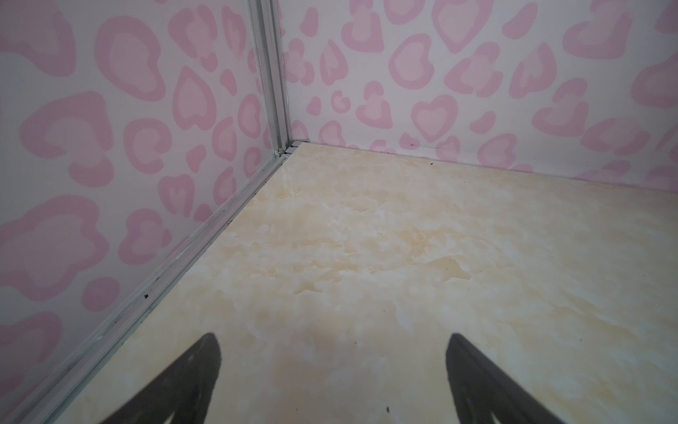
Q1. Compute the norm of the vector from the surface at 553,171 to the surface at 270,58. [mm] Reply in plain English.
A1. Somewhere around 518mm.

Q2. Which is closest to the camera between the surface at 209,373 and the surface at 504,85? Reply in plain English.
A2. The surface at 209,373, I think.

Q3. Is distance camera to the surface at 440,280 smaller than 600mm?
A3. yes

